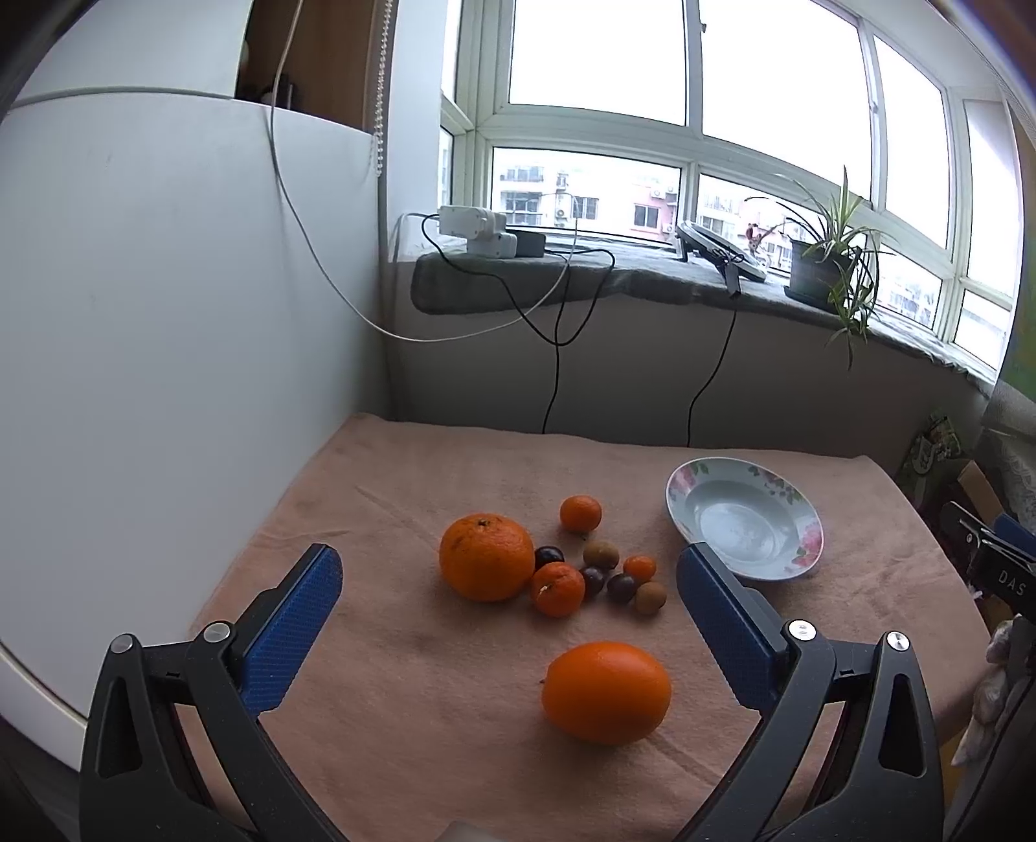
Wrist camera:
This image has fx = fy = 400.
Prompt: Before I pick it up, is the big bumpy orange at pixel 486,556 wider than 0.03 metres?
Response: yes

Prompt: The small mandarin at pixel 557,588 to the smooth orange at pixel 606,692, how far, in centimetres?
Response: 9.9 centimetres

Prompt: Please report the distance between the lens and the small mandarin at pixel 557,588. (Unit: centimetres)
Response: 26.7 centimetres

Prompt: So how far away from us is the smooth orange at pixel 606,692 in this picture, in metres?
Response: 0.172 metres

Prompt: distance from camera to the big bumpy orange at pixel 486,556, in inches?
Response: 10.6 inches

